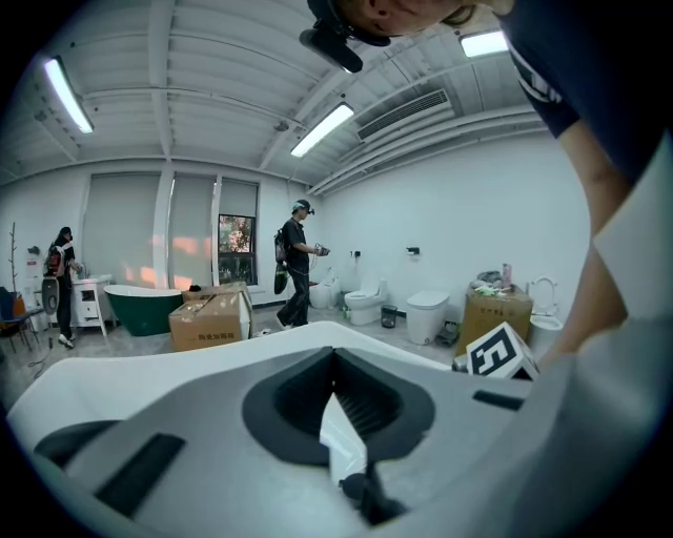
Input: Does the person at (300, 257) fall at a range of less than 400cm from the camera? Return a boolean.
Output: True
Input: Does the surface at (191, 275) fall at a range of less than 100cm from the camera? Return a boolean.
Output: False
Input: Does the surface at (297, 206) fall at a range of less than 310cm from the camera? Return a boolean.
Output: True
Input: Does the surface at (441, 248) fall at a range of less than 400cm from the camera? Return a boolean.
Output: True
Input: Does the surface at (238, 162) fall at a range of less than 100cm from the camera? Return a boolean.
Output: False
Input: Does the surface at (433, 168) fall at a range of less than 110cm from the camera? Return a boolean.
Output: False
